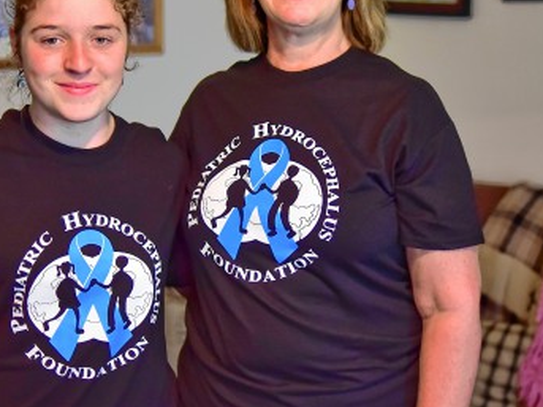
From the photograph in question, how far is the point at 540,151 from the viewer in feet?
10.1

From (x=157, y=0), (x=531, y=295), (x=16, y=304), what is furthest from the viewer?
(x=157, y=0)

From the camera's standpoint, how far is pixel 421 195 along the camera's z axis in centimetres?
153

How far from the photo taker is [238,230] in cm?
160

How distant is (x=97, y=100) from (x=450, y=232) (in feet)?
1.62

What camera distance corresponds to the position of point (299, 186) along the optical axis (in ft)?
5.15

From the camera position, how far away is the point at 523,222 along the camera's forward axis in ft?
9.39

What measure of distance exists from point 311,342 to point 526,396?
49.8 inches

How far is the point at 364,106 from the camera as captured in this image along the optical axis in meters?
1.58

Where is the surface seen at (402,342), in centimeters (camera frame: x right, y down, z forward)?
(18, 19, 160)

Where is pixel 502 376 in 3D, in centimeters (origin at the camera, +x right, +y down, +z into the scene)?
(53, 40, 269)

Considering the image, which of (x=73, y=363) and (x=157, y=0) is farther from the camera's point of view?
(x=157, y=0)

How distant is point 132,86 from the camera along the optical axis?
3.43 metres

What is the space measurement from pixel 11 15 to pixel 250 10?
14.5 inches

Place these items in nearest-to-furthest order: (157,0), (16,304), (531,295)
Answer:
(16,304) < (531,295) < (157,0)

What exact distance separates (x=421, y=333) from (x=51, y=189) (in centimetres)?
55

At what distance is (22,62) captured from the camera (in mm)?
1544

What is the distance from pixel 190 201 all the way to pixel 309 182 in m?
0.19

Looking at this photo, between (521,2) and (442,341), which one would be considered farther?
(521,2)

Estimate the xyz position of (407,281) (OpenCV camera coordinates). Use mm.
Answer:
(188, 107, 1603)

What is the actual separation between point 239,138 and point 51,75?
29 cm

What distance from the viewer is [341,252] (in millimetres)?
1553

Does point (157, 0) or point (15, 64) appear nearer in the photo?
point (15, 64)
